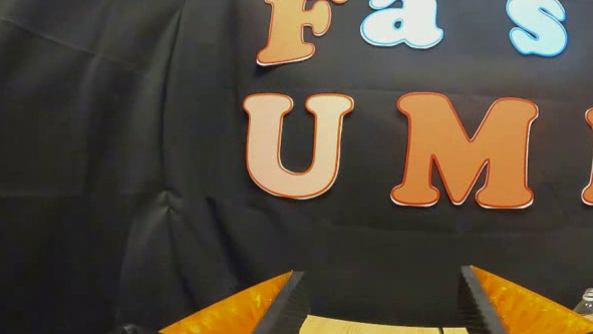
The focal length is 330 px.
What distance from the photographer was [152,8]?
2.890 feet

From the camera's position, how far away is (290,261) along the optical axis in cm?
88.1

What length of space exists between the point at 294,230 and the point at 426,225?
0.35 metres

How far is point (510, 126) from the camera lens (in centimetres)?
62.9

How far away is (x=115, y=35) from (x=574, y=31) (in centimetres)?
130.2

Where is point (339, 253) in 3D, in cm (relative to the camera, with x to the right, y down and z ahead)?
(10.5, 26.3, 82.6)

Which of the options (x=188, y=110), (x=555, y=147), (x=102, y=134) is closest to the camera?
(x=555, y=147)

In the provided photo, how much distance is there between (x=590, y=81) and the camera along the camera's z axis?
0.53 meters

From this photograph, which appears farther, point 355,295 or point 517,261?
point 355,295

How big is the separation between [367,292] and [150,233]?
63.4 cm

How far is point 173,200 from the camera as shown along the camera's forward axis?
36.84 inches

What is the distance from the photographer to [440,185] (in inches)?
28.11

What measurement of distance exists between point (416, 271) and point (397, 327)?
0.18 m

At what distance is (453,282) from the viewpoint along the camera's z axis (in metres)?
0.72

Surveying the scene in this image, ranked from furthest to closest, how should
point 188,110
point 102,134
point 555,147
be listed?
1. point 188,110
2. point 102,134
3. point 555,147

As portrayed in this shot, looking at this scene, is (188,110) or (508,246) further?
(188,110)

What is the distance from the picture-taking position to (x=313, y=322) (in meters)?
0.76

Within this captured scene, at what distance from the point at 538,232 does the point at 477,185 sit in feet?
0.70

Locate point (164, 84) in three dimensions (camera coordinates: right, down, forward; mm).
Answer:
(-442, -280, 951)

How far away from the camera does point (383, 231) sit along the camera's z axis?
77.7 centimetres

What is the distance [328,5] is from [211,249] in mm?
904

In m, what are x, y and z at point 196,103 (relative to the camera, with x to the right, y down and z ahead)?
(-0.324, -0.213, 0.965)

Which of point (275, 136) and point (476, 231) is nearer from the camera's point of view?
point (476, 231)
